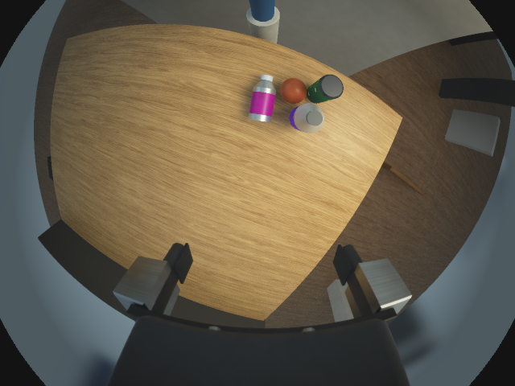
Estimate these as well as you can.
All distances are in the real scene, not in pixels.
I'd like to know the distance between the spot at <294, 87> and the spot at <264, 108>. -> 0.09 m.
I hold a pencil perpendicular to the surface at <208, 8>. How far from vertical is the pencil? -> 90°.
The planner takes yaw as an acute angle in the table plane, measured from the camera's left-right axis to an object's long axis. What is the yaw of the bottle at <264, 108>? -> 81°.
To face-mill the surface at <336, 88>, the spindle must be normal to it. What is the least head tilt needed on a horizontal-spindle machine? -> 89°.
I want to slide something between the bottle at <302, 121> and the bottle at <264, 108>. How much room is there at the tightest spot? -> 0.04 m.
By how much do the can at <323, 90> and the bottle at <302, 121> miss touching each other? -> 0.02 m.
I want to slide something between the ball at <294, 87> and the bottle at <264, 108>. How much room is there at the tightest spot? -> 0.01 m.
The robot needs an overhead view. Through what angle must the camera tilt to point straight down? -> 24°.
